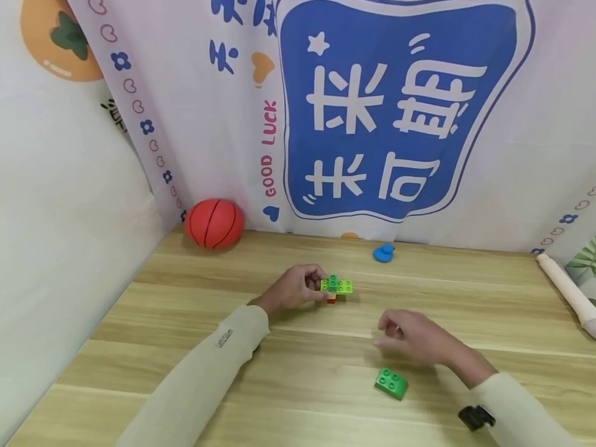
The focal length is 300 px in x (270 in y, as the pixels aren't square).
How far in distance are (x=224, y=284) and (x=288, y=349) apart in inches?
8.62

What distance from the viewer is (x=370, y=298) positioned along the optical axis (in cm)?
62.9

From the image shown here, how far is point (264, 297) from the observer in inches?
20.85

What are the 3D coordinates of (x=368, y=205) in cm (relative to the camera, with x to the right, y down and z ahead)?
(16.5, -4.8, 69.0)

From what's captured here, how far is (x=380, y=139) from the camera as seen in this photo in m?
0.56

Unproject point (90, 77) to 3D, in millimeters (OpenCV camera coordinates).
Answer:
(-341, -268, 525)

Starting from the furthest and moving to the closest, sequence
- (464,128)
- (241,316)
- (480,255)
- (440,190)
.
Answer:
1. (480,255)
2. (440,190)
3. (464,128)
4. (241,316)

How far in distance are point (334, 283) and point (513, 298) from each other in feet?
1.35

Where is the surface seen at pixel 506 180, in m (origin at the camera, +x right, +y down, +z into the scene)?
(0.434, -0.099, 0.587)

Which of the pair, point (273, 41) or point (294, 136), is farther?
point (294, 136)

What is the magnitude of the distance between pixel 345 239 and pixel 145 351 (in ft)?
1.68

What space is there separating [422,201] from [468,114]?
22.7 cm

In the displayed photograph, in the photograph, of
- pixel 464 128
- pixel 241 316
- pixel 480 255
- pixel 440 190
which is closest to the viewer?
pixel 241 316

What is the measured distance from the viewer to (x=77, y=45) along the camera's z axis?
498 mm

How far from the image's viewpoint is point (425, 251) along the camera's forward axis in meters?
0.74

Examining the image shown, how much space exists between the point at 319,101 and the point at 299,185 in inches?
8.22

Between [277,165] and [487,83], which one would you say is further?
[277,165]

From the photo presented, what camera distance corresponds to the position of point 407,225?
72.6 cm

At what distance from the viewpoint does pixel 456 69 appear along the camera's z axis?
0.45 metres

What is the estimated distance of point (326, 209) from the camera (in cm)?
70.1

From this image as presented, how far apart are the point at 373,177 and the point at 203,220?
1.258 ft

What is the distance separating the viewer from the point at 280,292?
536mm
